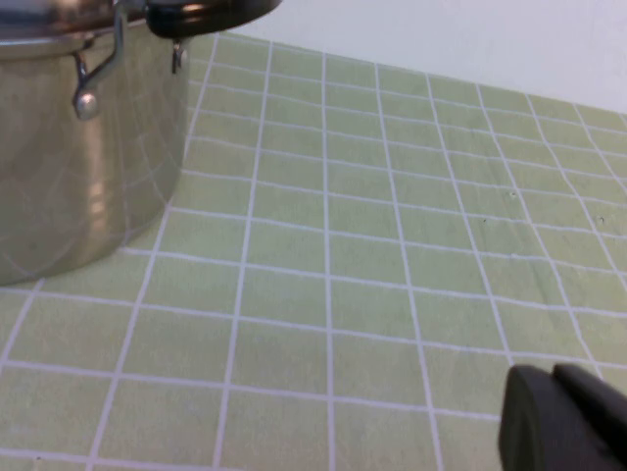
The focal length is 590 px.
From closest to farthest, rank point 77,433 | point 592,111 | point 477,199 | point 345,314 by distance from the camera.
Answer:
point 77,433 < point 345,314 < point 477,199 < point 592,111

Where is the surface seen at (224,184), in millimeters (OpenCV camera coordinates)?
(-58, -42, 393)

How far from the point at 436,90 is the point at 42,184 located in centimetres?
39.7

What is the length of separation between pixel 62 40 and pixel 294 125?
0.259 m

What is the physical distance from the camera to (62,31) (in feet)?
0.721

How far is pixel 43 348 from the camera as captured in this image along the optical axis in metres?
0.278

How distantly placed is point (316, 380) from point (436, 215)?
173 millimetres

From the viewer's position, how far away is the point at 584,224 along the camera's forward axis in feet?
1.471

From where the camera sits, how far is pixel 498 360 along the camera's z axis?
1.088ft

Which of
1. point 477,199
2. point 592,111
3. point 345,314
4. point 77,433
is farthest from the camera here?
point 592,111

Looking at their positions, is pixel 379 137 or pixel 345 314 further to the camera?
pixel 379 137

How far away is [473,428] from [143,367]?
0.163m

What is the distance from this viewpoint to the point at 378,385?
30.2cm

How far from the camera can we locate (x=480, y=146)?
50.1cm

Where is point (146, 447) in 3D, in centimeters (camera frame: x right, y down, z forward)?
(-7.0, 8.5, 25.4)

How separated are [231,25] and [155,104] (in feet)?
0.290

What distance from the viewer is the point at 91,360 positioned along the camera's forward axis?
27.8 centimetres

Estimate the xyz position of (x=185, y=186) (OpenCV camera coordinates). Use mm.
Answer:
(-81, -39, 383)

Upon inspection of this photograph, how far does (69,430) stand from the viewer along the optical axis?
0.253 m

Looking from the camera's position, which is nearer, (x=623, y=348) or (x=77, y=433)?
(x=77, y=433)

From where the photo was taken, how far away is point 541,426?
92 millimetres

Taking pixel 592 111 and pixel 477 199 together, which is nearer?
pixel 477 199

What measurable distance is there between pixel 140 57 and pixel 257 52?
0.294 m
